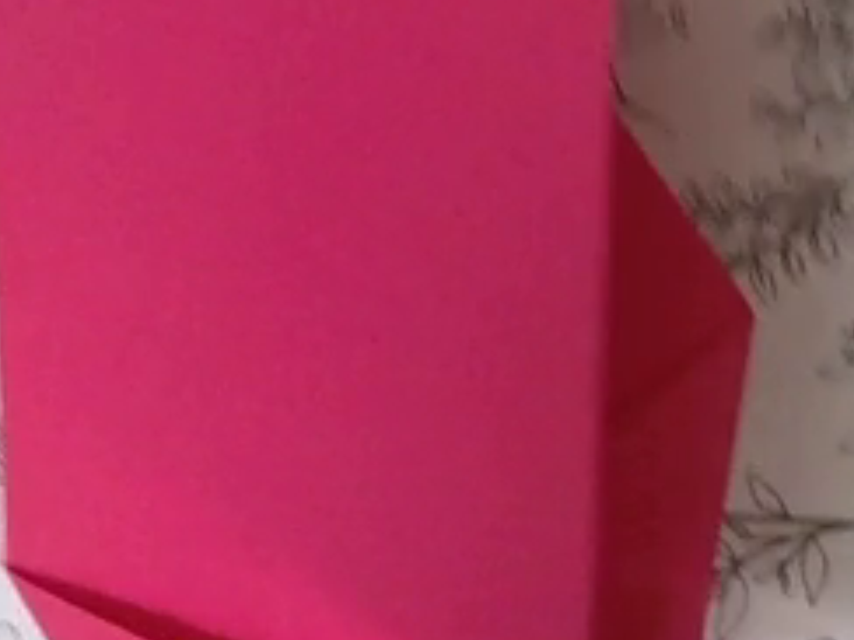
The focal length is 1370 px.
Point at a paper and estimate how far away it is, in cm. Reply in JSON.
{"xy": [372, 344], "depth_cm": 12.9}
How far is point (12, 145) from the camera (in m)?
0.15
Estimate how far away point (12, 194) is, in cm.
15.2
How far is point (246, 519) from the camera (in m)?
0.14
